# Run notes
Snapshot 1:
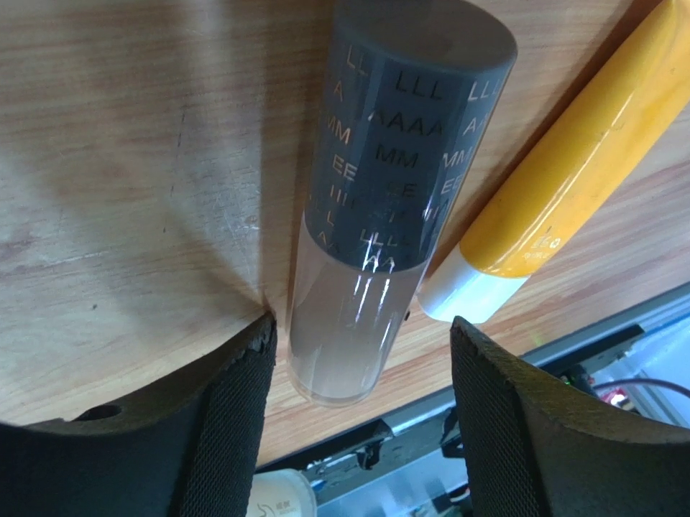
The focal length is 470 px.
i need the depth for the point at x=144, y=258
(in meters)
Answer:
0.108
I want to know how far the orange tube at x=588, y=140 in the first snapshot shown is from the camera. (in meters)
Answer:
0.122
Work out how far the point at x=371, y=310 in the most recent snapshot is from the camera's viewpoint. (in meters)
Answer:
0.109
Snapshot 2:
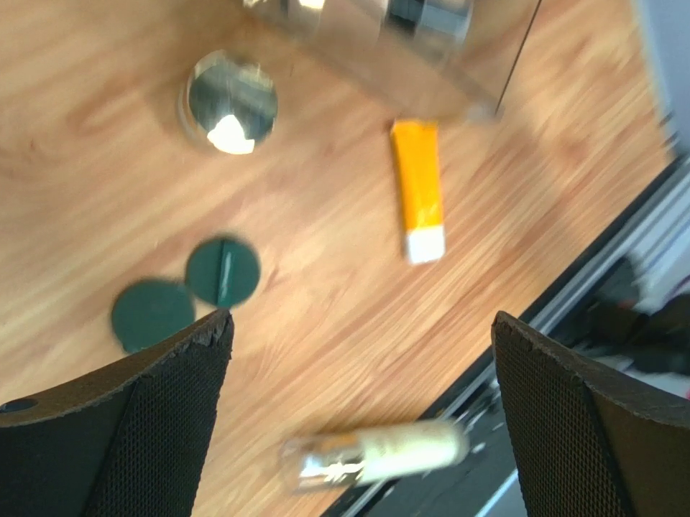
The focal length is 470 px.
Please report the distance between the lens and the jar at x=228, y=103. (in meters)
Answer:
0.283
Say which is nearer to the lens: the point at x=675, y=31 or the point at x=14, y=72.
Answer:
point at x=14, y=72
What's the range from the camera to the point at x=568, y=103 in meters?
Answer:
0.480
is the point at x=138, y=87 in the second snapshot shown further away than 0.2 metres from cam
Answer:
yes
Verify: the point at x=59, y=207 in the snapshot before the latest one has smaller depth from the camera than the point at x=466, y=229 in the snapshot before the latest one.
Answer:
yes
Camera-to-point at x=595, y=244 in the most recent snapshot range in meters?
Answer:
0.535
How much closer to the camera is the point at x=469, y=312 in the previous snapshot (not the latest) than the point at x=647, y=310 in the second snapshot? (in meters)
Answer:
0.314
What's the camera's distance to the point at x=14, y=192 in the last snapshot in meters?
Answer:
0.280
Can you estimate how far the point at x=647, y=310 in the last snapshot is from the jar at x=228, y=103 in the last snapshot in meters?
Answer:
0.461
